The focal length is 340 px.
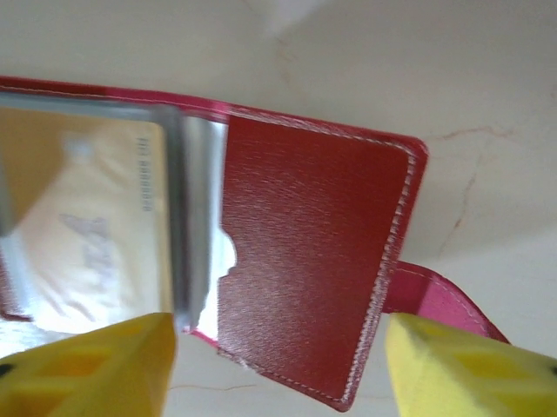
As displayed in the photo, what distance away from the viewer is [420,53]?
101mm

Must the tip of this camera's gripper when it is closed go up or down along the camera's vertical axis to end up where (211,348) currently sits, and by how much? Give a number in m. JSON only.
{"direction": "down", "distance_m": 0.033}

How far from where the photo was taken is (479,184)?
0.12 m

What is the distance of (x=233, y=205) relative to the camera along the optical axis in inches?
4.56

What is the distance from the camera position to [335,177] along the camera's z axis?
10.6cm

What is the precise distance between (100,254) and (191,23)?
0.08 meters

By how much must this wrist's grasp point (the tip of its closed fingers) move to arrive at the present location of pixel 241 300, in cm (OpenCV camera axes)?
(-1.5, 0.2, 3.8)

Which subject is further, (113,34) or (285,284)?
(285,284)

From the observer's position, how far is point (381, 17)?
97 millimetres

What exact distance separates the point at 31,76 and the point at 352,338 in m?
0.14

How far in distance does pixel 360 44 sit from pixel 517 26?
0.04 meters

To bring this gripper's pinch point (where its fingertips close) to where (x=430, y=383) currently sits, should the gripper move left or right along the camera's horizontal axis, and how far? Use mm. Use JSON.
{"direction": "right", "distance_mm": 30}

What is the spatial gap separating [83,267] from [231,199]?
0.06 m

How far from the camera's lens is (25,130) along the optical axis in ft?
0.34

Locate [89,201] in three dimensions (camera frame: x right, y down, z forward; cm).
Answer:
(-6.3, -0.3, 11.4)

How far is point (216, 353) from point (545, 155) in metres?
0.15

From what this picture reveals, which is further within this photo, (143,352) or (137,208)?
(137,208)

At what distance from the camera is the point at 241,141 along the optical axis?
0.11 m

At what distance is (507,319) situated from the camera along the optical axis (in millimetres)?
144

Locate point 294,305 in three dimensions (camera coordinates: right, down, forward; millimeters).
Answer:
(7, 36, 128)

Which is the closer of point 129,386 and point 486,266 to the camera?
point 129,386

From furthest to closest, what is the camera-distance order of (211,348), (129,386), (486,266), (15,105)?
1. (211,348)
2. (486,266)
3. (15,105)
4. (129,386)

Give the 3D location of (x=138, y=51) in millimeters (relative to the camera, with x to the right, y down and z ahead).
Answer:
(-42, -48, 104)

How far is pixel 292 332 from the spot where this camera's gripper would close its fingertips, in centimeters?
4.2

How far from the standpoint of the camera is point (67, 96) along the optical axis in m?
0.10

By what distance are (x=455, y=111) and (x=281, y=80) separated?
0.06m

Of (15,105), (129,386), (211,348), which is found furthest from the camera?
(211,348)
